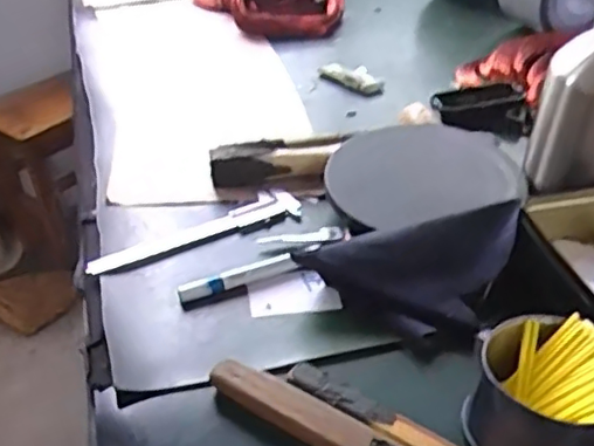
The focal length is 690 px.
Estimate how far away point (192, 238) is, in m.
0.697
